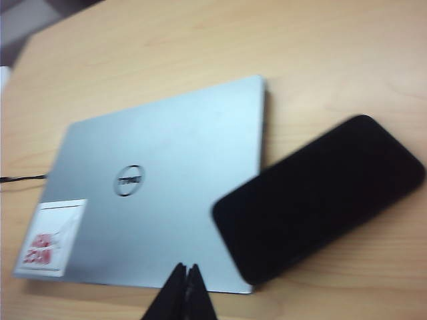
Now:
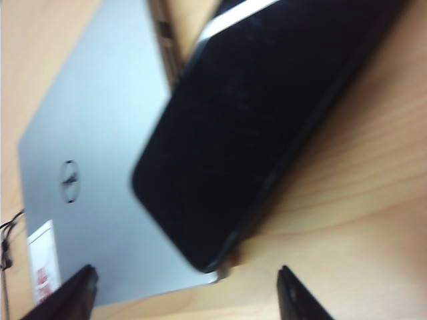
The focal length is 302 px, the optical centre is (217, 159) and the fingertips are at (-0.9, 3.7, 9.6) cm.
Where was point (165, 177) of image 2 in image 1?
[242, 216]
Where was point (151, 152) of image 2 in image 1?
[237, 196]
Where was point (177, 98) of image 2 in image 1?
[267, 176]
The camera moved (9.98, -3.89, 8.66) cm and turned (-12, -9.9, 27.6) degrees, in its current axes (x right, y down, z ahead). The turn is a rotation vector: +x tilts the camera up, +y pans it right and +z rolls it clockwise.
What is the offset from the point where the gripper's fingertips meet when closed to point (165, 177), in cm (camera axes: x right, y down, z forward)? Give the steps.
Match in image 1: (242, 216)
Lens distortion: small
Without the rotation = (242, 216) rotated by (12, 9.9, -27.6) degrees = (303, 124)
Disparity in x = 303 - 165 = 138 px
Pixels from centre = 303 - 217 = 86 px
Depth = (focal length × move right - pixels from centre × move ahead) / disparity = (302 × 9.98 - 86 × 8.66) / 138 = (3013.96 - 744.76) / 138 = 2269.2 / 138 = 16.4 cm
Right of the camera = (x - centre x) × depth / focal length = (165 - 217) × 16.4 / 302 = -2.8 cm
Down from the camera = (y - centre y) × depth / focal length = (177 - 159) × 16.4 / 302 = 1.0 cm
From the fingertips = (right, down, depth) - fingertips = (-2.8, 1.0, 16.4) - (-0.9, 3.7, 9.6) = (-1.9, -2.7, 6.8) cm
Between the fingers? no
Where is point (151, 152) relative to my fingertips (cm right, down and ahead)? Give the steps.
Match in image 1: (237, 196)
Lens distortion: small
Without the rotation = (237, 196) rotated by (12, 9.9, -27.6) degrees = (289, 108)
Disparity in x = 289 - 151 = 138 px
Pixels from centre = 289 - 217 = 72 px
Depth = (focal length × move right - pixels from centre × move ahead) / disparity = (302 × 9.98 - 72 × 8.66) / 138 = (3013.96 - 623.52) / 138 = 2390.44 / 138 = 17.3 cm
Right of the camera = (x - centre x) × depth / focal length = (151 - 217) × 17.3 / 302 = -3.8 cm
Down from the camera = (y - centre y) × depth / focal length = (152 - 159) × 17.3 / 302 = -0.4 cm
From the fingertips = (right, down, depth) - fingertips = (-3.8, -0.4, 17.3) - (-0.9, 3.7, 9.6) = (-2.9, -4.1, 7.7) cm
Between the fingers? no
